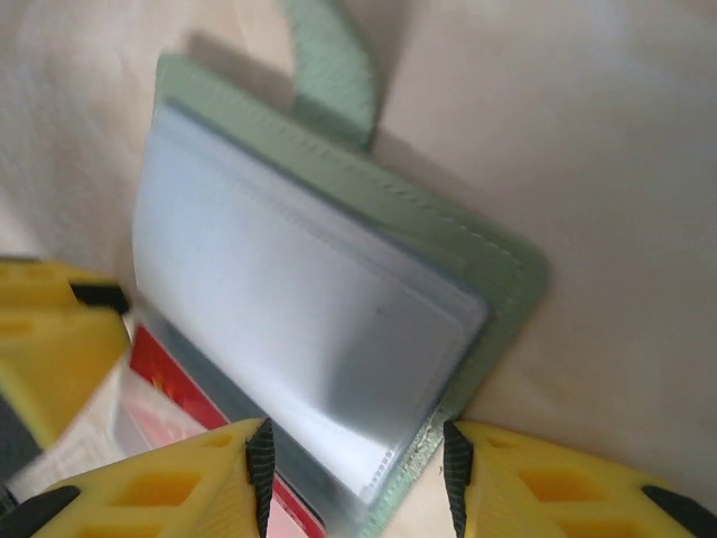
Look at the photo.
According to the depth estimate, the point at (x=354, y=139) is 90 mm from the camera.
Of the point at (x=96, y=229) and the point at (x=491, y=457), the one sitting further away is the point at (x=96, y=229).
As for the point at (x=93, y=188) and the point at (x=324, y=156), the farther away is the point at (x=93, y=188).
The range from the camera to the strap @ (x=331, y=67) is 89 mm.
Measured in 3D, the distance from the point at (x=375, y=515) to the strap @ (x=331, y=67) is 100 mm.
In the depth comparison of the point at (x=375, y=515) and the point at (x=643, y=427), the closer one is the point at (x=643, y=427).
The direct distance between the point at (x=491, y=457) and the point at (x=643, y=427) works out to 25 mm.
